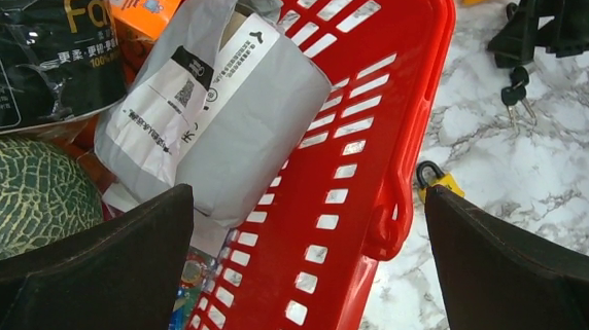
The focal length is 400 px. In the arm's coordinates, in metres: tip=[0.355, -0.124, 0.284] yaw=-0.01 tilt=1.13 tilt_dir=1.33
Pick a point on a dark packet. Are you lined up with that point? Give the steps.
Dark packet: at (45, 5)
Where the gripper would land, going straight down: (240, 207)
Offset right in the image ≈ -0.106 m
Offset up in the image ≈ 0.093 m
Image right, in the arm's axes = (cos(yaw), sin(yaw)) = (cos(-0.01), sin(-0.01)) = (1.000, -0.010)
Image up, in the arm's axes = (-sin(yaw), cos(yaw)) = (0.010, 1.000)
Move = offset right × image right + offset up × image up = -0.106 × (1.000, -0.010) + 0.093 × (0.010, 1.000) = (-0.105, 0.094) m
Goal = tip + move = (0.355, -0.124) + (-0.105, 0.094) = (0.250, -0.030) m
Length of the move = √((-0.105)² + 0.094²) = 0.141 m
Lined up (within 0.02 m)? 0.141 ≥ 0.02, so no
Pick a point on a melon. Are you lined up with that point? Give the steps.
Melon: at (36, 200)
Where the gripper would land, going straight down: (240, 207)
Offset right in the image ≈ -0.104 m
Offset up in the image ≈ 0.001 m
Image right, in the arm's axes = (cos(yaw), sin(yaw)) = (cos(-0.01), sin(-0.01)) = (1.000, -0.010)
Image up, in the arm's axes = (-sin(yaw), cos(yaw)) = (0.010, 1.000)
Move = offset right × image right + offset up × image up = -0.104 × (1.000, -0.010) + 0.001 × (0.010, 1.000) = (-0.104, 0.002) m
Goal = tip + move = (0.355, -0.124) + (-0.104, 0.002) = (0.251, -0.122) m
Length of the move = √((-0.104)² + 0.002²) = 0.104 m
Lined up (within 0.02 m)? 0.104 ≥ 0.02, so no
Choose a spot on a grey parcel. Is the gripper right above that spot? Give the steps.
Grey parcel: at (217, 98)
Where the gripper would land, going straight down: (240, 207)
Offset right in the image ≈ -0.021 m
Offset up in the image ≈ 0.060 m
Image right, in the arm's axes = (cos(yaw), sin(yaw)) = (cos(-0.01), sin(-0.01)) = (1.000, -0.010)
Image up, in the arm's axes = (-sin(yaw), cos(yaw)) = (0.010, 1.000)
Move = offset right × image right + offset up × image up = -0.021 × (1.000, -0.010) + 0.060 × (0.010, 1.000) = (-0.020, 0.060) m
Goal = tip + move = (0.355, -0.124) + (-0.020, 0.060) = (0.335, -0.064) m
Length of the move = √((-0.020)² + 0.060²) = 0.063 m
Lined up (within 0.02 m)? 0.063 ≥ 0.02, so no
